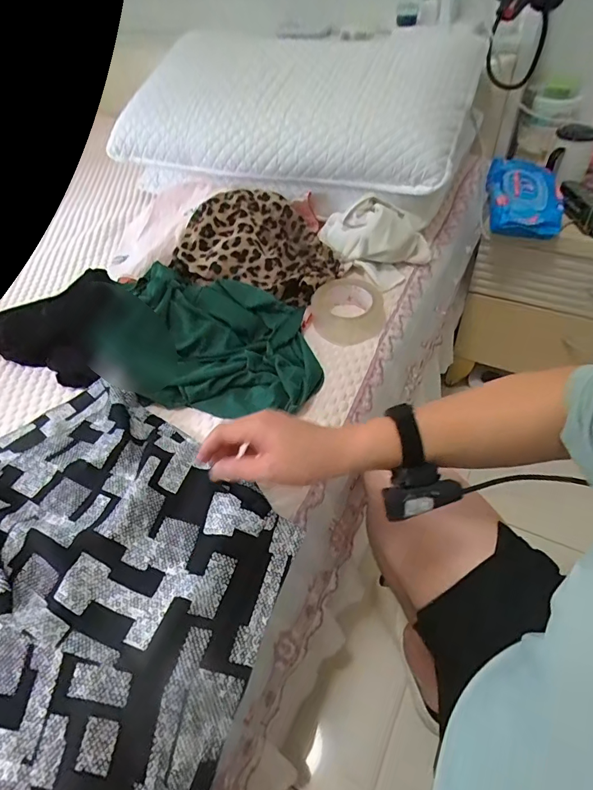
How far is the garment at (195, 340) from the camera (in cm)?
63.3
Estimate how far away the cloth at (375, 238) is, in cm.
75.7
